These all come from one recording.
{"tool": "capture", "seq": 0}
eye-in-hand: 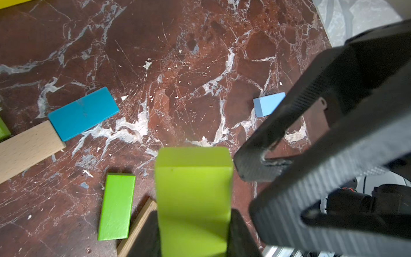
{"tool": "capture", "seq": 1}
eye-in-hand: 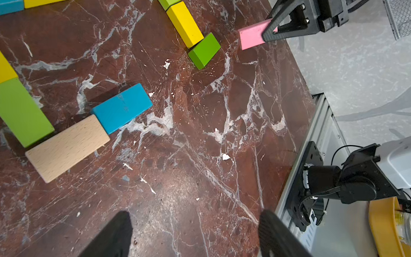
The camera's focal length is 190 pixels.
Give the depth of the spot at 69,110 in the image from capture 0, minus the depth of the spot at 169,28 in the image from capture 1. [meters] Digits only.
-0.089
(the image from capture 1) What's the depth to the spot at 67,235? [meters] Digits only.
0.174
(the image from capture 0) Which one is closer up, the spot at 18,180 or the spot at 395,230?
spot at 395,230
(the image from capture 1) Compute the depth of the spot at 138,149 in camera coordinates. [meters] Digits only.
0.225
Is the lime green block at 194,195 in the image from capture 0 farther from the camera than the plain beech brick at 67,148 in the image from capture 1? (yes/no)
No
